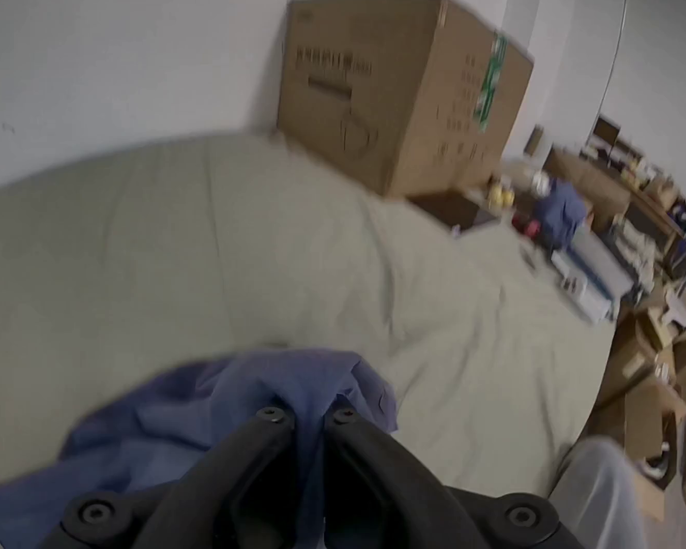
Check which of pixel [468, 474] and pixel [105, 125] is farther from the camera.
pixel [105, 125]
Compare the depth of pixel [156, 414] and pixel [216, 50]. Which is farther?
pixel [216, 50]
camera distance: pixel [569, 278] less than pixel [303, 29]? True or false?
True.
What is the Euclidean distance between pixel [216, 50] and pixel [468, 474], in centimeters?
111.6
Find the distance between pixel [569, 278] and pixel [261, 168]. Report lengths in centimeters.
78.3
